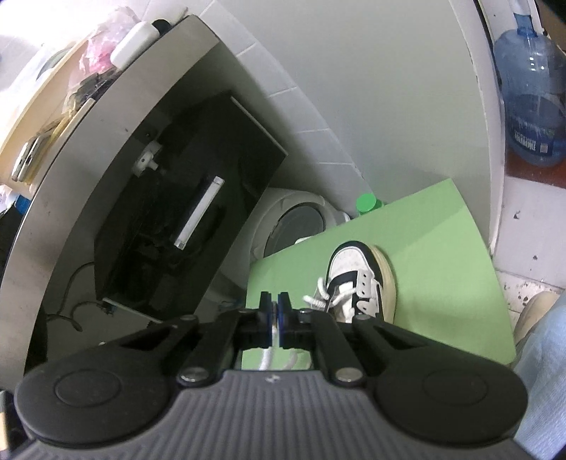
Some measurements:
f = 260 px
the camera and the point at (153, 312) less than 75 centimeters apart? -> Yes.
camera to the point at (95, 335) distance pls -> Estimated at 74.9 centimeters.
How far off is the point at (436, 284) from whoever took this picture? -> 30.9 centimeters.
